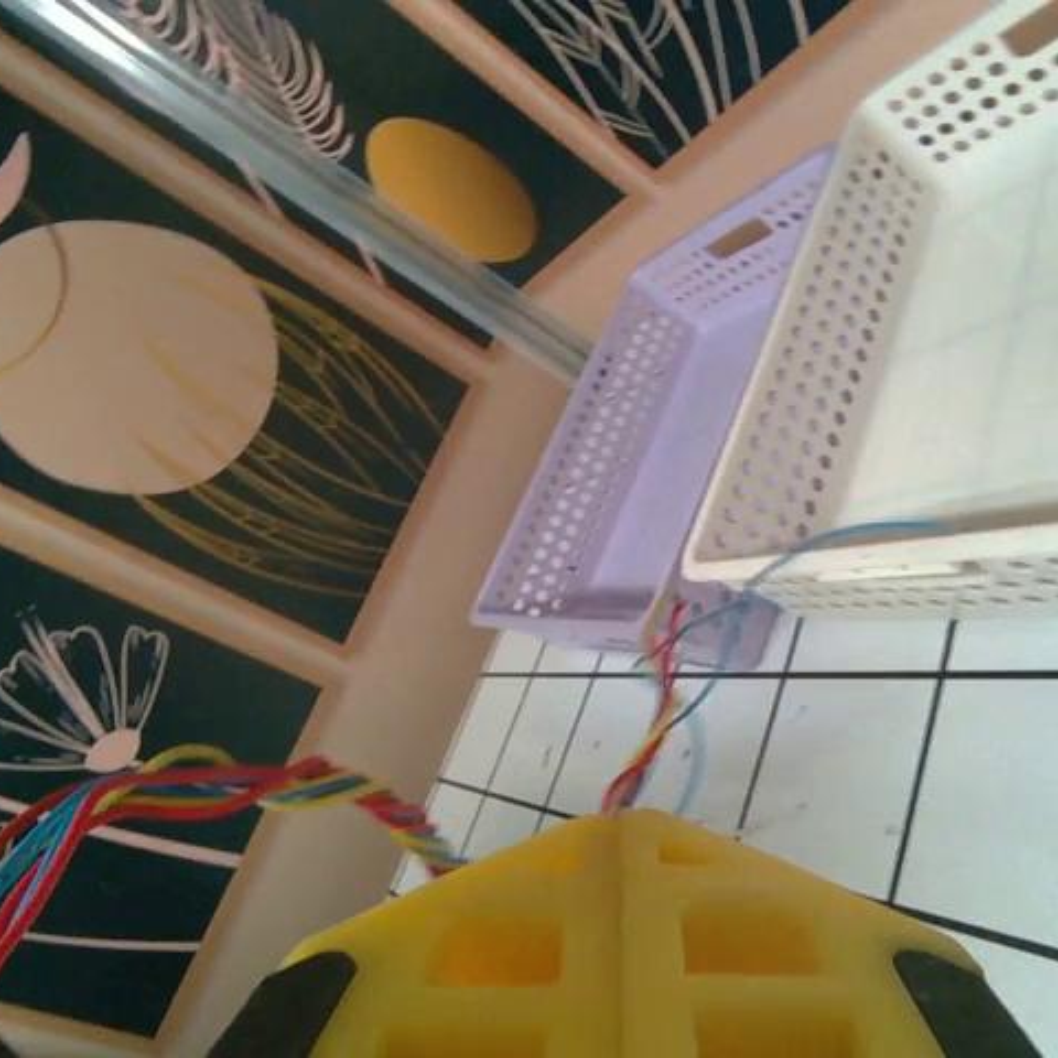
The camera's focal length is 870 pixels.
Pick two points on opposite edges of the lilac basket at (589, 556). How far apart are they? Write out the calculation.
Physical size ≈ 34.3 cm
Opposite edges: (583, 647), (806, 157)
Size in pixels = √((806 - 583)² + (647 - 157)²) = 538 px
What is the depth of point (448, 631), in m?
0.882
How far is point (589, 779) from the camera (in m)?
0.571
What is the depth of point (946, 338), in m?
0.483
